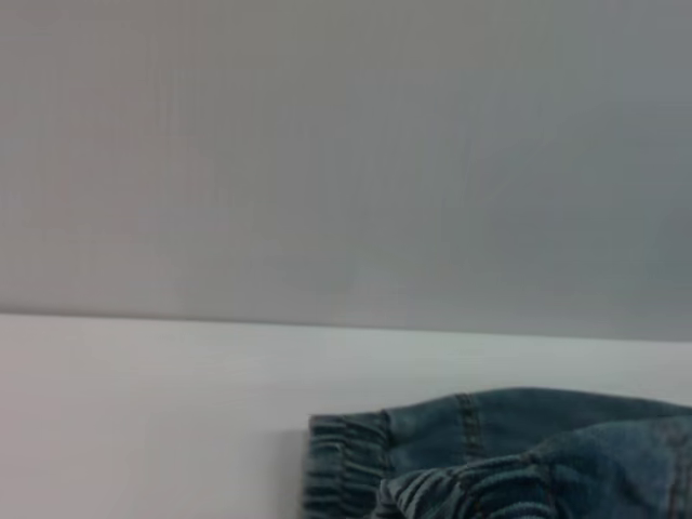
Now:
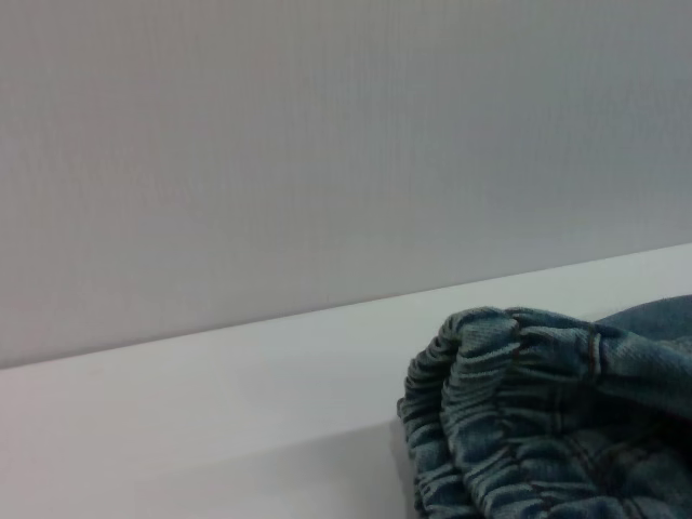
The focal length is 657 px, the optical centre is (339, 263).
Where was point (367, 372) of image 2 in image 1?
[351, 383]
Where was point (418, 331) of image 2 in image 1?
[396, 361]
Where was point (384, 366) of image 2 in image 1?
[365, 381]
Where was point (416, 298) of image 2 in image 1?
[400, 335]
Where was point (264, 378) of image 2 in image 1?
[275, 370]
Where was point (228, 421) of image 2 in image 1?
[245, 396]
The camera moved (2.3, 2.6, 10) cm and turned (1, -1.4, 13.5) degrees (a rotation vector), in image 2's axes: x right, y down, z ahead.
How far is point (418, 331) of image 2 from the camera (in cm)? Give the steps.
Match in image 1: (396, 361)
Lens distortion: small
Without the rotation = (396, 361) rotated by (-1, 1.4, -13.5) degrees = (435, 355)
Parallax in y = 355 - 331 = 24 px
Pixels from centre = 355 - 263 = 92 px
Depth = (focal length * move down - pixels from centre * move ahead) / parallax = (657 * 2.6 - 92 * 10) / 24 = (1708.2 - 920) / 24 = 788.2 / 24 = 32.8 cm
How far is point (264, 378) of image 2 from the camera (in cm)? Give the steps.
Match in image 1: (275, 370)
Lens distortion: small
Without the rotation = (275, 370) rotated by (-1, 1.4, -13.5) degrees = (319, 392)
Parallax in x = 319 - 264 = 55 px
Pixels from centre = 319 - 339 = -20 px
Depth = (focal length * move right - pixels from centre * move ahead) / parallax = (657 * 2.3 - (-20) * 10) / 55 = (1511.1 - (-200)) / 55 = 1711.1 / 55 = 31.1 cm
